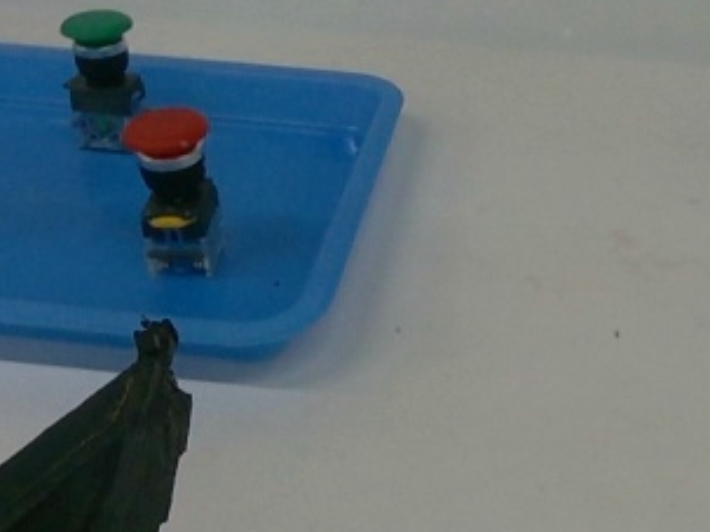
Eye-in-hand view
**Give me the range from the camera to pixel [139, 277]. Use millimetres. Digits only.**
474

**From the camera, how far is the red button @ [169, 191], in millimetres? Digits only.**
443

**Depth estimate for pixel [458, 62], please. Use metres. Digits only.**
0.692

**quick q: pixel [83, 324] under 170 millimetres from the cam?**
No.

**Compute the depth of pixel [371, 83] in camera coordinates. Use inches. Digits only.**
22.8

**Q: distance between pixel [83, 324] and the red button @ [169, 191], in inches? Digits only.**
2.9

